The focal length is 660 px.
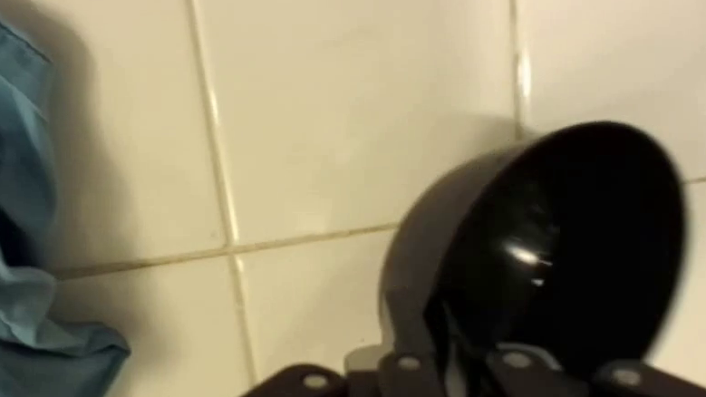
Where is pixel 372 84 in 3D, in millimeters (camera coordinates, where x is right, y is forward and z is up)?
(6, 244, 40)

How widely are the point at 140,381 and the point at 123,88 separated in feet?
0.36

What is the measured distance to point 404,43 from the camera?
0.797 feet

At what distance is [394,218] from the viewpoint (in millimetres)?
254

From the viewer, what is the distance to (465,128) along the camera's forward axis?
0.25m

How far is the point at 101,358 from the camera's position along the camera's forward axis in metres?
0.23

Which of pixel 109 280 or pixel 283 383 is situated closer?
pixel 283 383

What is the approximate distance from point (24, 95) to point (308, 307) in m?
0.12

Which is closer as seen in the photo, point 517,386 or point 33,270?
point 517,386

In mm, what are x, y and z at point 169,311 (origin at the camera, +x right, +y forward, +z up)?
(-70, 246, -43)

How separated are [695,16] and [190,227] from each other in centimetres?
20.1

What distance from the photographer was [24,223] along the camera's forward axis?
0.21 metres

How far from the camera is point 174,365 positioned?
250 mm

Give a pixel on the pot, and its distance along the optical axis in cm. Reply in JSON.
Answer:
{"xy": [568, 240], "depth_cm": 23.5}

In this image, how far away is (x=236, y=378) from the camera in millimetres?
255

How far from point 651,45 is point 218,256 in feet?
0.58

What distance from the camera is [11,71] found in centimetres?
20.2

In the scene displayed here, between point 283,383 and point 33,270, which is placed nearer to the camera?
point 283,383
